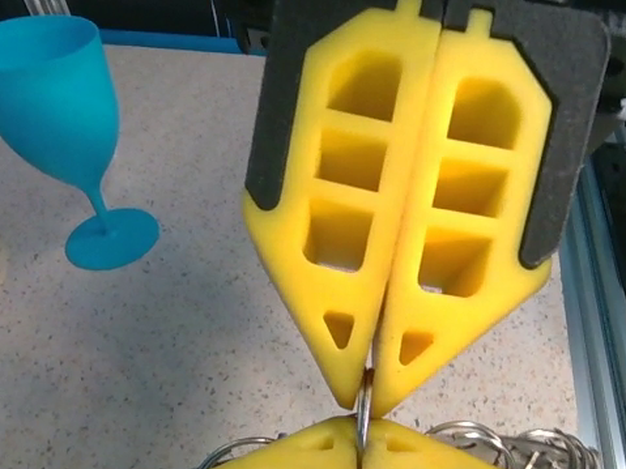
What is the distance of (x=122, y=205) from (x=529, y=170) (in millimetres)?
444

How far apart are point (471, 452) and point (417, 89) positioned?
0.829 ft

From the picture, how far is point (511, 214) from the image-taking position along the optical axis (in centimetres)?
7.9

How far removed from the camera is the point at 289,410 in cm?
31.2

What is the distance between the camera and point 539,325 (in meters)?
0.344

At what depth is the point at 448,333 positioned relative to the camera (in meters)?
0.080

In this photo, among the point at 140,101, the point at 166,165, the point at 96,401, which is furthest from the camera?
the point at 140,101

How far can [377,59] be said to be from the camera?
0.081 meters

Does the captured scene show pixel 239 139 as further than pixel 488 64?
Yes

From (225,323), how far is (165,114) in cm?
31.5

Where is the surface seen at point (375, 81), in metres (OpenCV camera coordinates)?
(0.011, -0.025, 0.085)

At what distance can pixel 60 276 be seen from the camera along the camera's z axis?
41.1 centimetres

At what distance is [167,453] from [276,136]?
270mm

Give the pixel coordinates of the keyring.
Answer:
[510,447]

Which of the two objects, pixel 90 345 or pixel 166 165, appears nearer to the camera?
pixel 90 345

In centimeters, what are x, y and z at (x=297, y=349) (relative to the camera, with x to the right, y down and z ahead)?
(-1.0, 7.8, 34.6)

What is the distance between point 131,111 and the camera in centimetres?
59.8

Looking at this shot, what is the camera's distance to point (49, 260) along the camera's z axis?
16.69 inches
